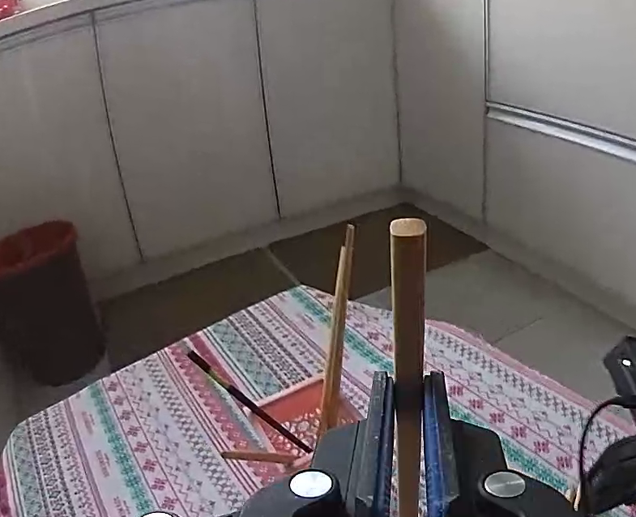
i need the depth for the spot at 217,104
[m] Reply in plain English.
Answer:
The spot at 217,104 is at a depth of 1.18 m.
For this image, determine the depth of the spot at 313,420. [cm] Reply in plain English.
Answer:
The estimated depth of the spot at 313,420 from the camera is 40 cm.
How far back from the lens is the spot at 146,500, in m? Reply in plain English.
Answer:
The depth of the spot at 146,500 is 0.42 m.
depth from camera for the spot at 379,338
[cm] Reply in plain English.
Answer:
From where the picture was taken, the spot at 379,338 is about 60 cm away.
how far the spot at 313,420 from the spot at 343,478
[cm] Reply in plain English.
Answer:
As the crow flies, the spot at 313,420 to the spot at 343,478 is 33 cm.
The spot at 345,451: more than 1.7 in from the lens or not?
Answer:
yes
